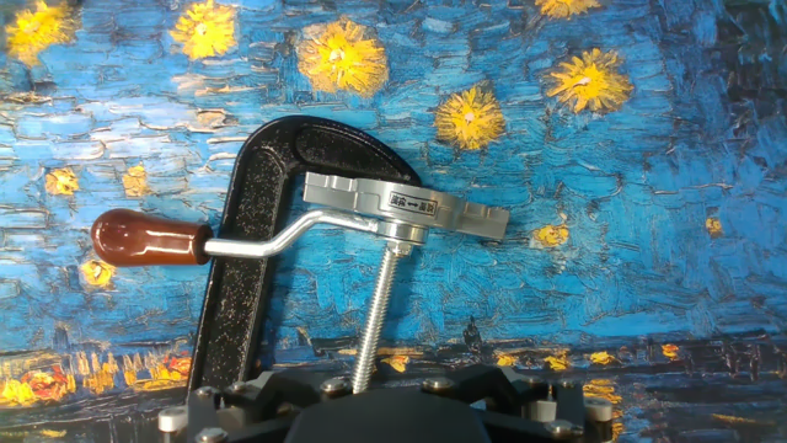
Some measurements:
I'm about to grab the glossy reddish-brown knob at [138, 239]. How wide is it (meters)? 0.033 m
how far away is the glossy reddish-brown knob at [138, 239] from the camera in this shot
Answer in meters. 0.379 m
